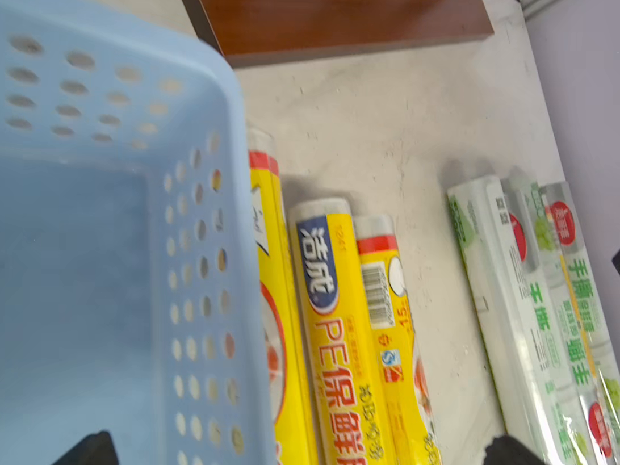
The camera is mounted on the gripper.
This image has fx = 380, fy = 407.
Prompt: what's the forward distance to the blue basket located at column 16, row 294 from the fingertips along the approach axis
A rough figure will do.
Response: 0.07 metres

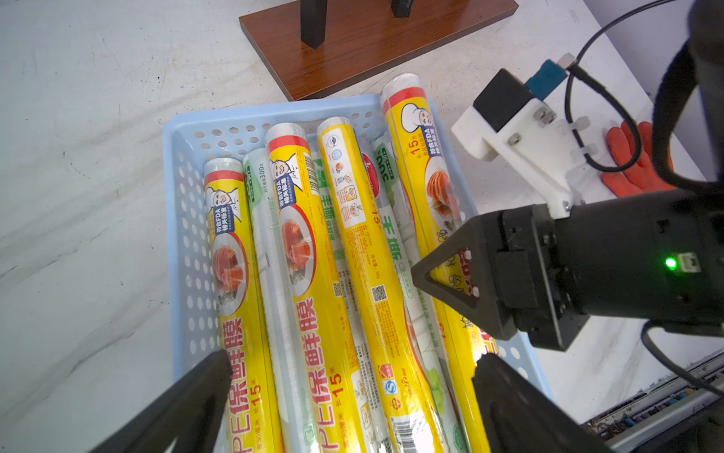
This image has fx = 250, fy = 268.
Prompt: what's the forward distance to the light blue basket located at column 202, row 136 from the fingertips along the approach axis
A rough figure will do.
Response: 0.18 metres

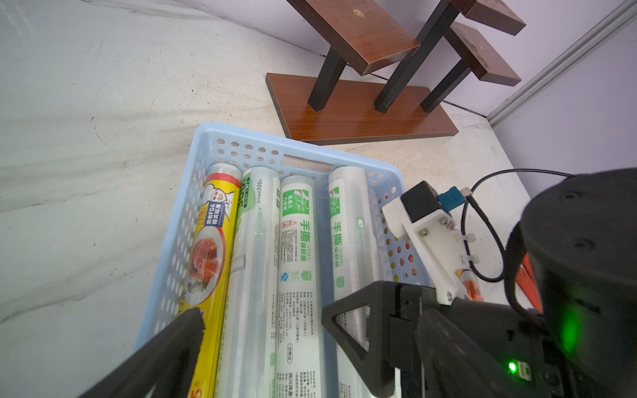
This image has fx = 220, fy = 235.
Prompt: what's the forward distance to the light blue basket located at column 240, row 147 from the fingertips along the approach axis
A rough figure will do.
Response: 0.18 metres

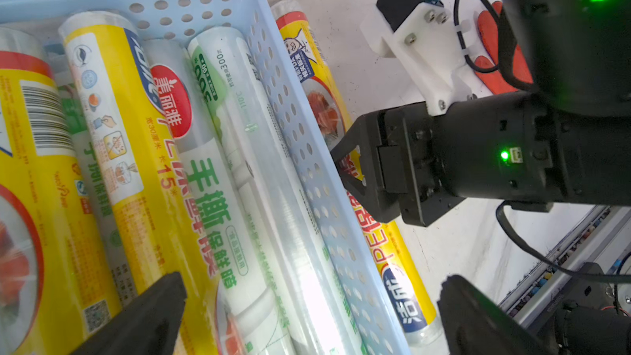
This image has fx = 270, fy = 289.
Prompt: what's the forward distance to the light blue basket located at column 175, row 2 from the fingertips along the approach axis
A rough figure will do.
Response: 0.14 metres

